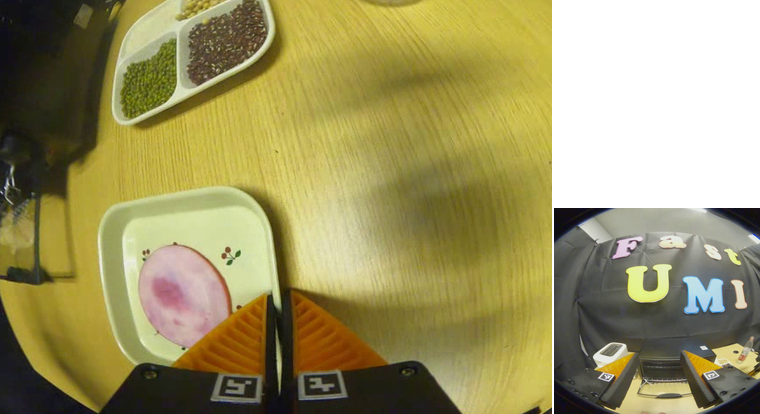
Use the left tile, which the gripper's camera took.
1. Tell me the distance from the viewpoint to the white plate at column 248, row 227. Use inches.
6.2 inches
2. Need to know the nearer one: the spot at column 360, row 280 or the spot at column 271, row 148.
the spot at column 360, row 280
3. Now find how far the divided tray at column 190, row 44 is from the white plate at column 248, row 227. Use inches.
6.3 inches
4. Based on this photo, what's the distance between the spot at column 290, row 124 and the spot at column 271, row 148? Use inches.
0.8 inches
